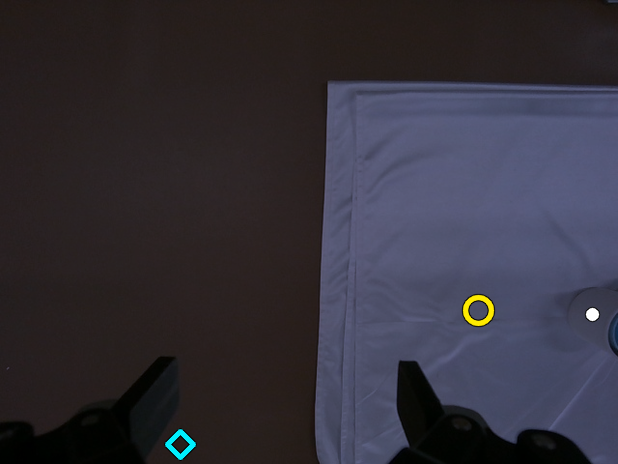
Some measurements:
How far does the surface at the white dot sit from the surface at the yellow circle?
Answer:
151 millimetres
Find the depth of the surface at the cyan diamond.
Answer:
The camera is 619 millimetres from the surface at the cyan diamond.
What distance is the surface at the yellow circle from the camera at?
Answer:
The camera is 587 millimetres from the surface at the yellow circle.
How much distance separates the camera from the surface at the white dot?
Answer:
Roughly 534 millimetres.
